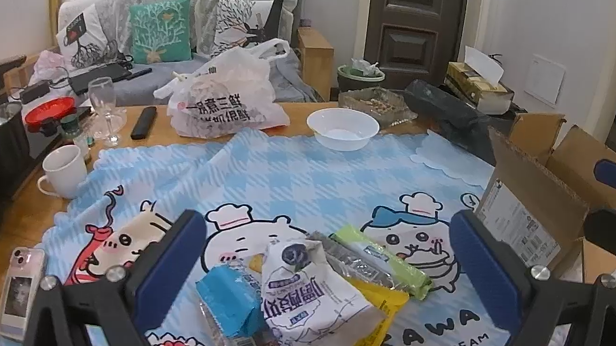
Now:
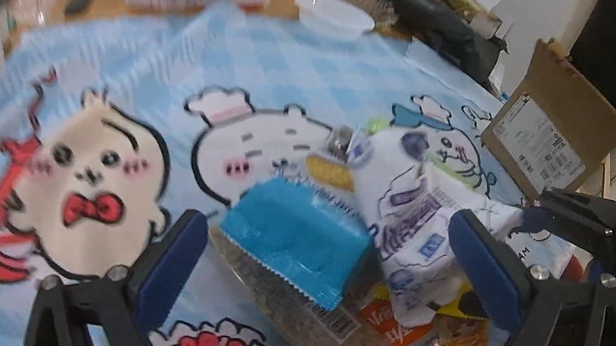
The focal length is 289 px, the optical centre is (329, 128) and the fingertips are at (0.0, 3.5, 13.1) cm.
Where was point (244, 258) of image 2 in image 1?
[204, 306]
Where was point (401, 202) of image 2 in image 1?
[273, 286]
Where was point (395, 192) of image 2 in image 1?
[271, 280]
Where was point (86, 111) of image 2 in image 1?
[141, 216]
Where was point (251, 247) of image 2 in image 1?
[206, 300]
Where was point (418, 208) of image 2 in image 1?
[295, 293]
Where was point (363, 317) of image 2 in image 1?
out of view
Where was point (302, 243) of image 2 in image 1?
[226, 301]
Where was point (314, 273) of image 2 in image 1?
[228, 318]
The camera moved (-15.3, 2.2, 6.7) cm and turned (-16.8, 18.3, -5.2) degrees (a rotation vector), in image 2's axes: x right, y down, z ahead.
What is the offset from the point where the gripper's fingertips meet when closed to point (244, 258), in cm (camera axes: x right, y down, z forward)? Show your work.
Same point in image 1: (204, 306)
Lens distortion: too large to triangulate
Depth by eye ~ 15.0 cm
Right of the camera ~ -4.9 cm
Down from the camera ~ 7.6 cm
From the fingertips = (right, down, depth) - fingertips = (-4.9, 7.6, 15.0) - (0.0, 3.5, 13.1) = (-4.9, 4.1, 1.9) cm
Would closing now pinch that exact spot? no
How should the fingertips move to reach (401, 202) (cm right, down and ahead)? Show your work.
Same point in image 1: (273, 286)
Lens distortion: large, but it has little effect on this depth
With the camera's turn undone = (273, 286) rotated by (16.8, -18.3, 5.2) degrees = (168, 191)
Parallax in x = 168 - 401 = -233 px
Pixels from centre = 168 - 329 = -161 px
Depth = (focal length * move right - pixels from centre * move ahead) / parallax = (289 * (-15.3) - (-161) * 6.7) / (-233) = (-4421.7 - (-1078.7)) / (-233) = -3343 / (-233) = 14.3 cm
Right of the camera ~ 3.7 cm
Down from the camera ~ 3.8 cm
From the fingertips = (right, down, depth) - fingertips = (3.7, 3.8, 14.3) - (0.0, 3.5, 13.1) = (3.7, 0.3, 1.2) cm
Would closing now pinch that exact spot? maybe
